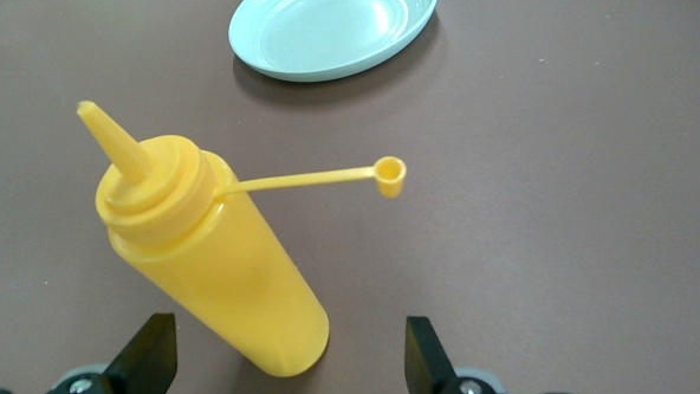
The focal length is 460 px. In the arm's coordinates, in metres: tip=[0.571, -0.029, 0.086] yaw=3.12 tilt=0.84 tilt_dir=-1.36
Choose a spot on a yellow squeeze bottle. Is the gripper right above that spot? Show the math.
Yellow squeeze bottle: pixel (207, 246)
Going straight down, the gripper lands at: (348, 392)
Error right in the picture ≈ -0.016 m
Error up in the picture ≈ 0.016 m
Picture right, in the arm's axes = (cos(yaw), sin(yaw)) = (cos(3.12), sin(3.12)) = (-1.000, 0.022)
Picture up, in the arm's axes = (-sin(yaw), cos(yaw)) = (-0.022, -1.000)
Move = error right × picture right + error up × picture up = -0.016 × (-1.000, 0.022) + 0.016 × (-0.022, -1.000) = (0.016, -0.016) m
Goal = tip + move = (0.571, -0.029) + (0.016, -0.016) = (0.587, -0.045) m
Length of the move = √(0.016² + (-0.016)²) = 0.023 m
Lined up (within 0.02 m)? 0.023 ≥ 0.02, so no
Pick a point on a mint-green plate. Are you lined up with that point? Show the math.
Mint-green plate: pixel (338, 12)
Going straight down, the gripper lands at: (348, 392)
Error right in the picture ≈ 0.009 m (measured in the arm's xy plane; from this camera angle, the point appears left of the landing spot)
Error up in the picture ≈ 0.340 m
Picture right, in the arm's axes = (cos(yaw), sin(yaw)) = (cos(3.12), sin(3.12)) = (-1.000, 0.022)
Picture up, in the arm's axes = (-sin(yaw), cos(yaw)) = (-0.022, -1.000)
Move = error right × picture right + error up × picture up = 0.009 × (-1.000, 0.022) + 0.340 × (-0.022, -1.000) = (-0.016, -0.340) m
Goal = tip + move = (0.571, -0.029) + (-0.016, -0.340) = (0.555, -0.369) m
Length of the move = √((-0.016)² + (-0.340)²) = 0.340 m
Lined up (within 0.02 m)? 0.340 ≥ 0.02, so no
